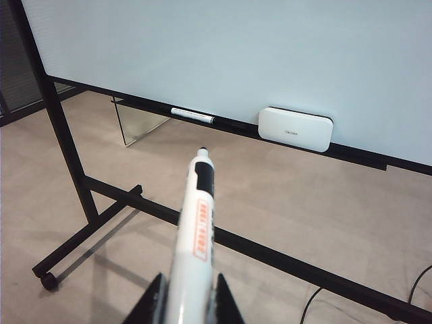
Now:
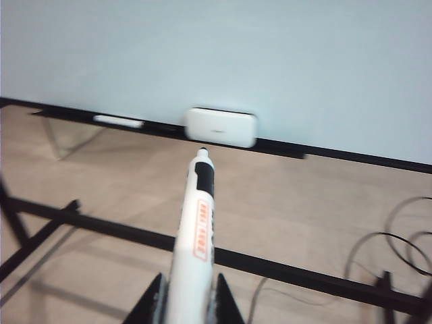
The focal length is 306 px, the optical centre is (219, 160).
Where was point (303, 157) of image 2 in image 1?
[385, 168]
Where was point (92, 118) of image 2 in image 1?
[169, 110]
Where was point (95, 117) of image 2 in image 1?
[171, 110]
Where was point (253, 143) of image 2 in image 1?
[327, 147]
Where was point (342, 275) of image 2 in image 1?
[405, 299]
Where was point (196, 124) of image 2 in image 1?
[269, 124]
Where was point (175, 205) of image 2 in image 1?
[230, 201]
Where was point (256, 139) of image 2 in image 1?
[331, 144]
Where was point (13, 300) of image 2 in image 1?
[77, 271]
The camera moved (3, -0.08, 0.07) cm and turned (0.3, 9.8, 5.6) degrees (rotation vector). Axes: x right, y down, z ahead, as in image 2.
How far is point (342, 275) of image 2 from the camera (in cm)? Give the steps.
Match in image 1: (405, 299)
Lens distortion: small
With the camera's turn undone = (405, 299) rotated by (-0.3, -9.8, -5.6) degrees = (351, 274)
Disparity in x = 351 - 342 = 9 px, too small to triangulate
Depth by eye ≈ 110.1 cm
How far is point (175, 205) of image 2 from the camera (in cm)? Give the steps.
Match in image 1: (230, 201)
Lens distortion: small
With the camera's turn undone = (230, 201) rotated by (-0.3, -9.8, -5.6) degrees = (182, 204)
Disparity in x = 182 - 175 = 7 px, too small to triangulate
Depth by eye ≈ 143.8 cm
